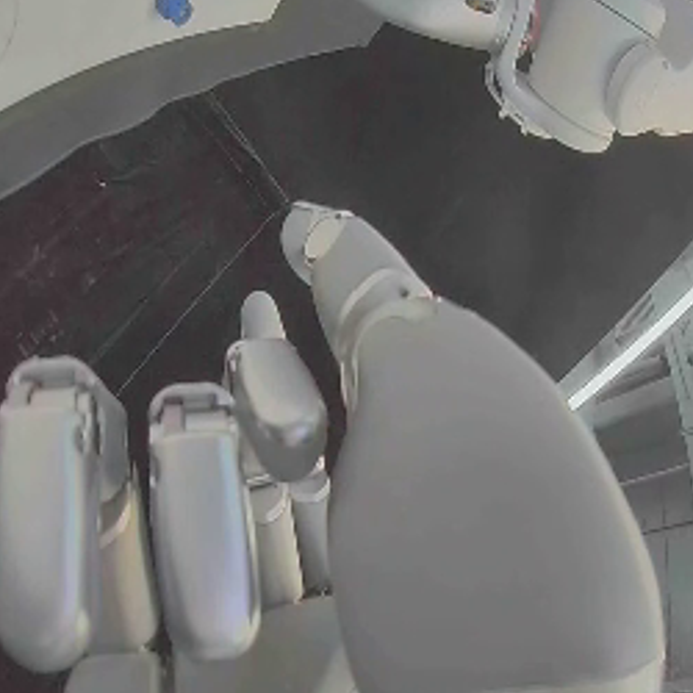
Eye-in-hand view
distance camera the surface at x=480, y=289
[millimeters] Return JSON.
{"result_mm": 1086}
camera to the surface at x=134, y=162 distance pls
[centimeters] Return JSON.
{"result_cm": 69.9}
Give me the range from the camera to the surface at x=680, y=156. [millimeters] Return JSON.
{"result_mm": 877}
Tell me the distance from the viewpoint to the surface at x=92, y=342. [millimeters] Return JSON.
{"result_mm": 678}
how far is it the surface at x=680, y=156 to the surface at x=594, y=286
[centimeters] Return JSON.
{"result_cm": 49.0}
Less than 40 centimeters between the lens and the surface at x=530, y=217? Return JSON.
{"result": false}
